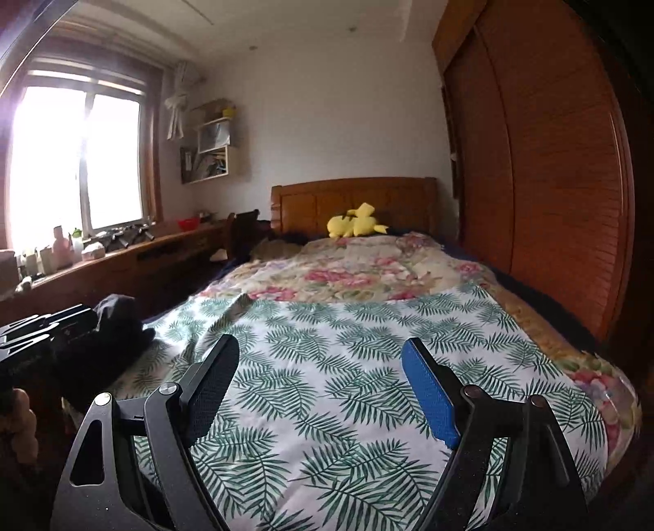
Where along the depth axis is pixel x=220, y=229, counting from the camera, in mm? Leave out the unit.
2127
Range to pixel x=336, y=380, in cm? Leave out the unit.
49.8
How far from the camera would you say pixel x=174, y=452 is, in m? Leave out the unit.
0.048
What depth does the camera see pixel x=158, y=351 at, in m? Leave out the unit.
0.572
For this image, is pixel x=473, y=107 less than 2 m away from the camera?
Yes
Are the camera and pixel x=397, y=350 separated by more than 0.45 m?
Yes
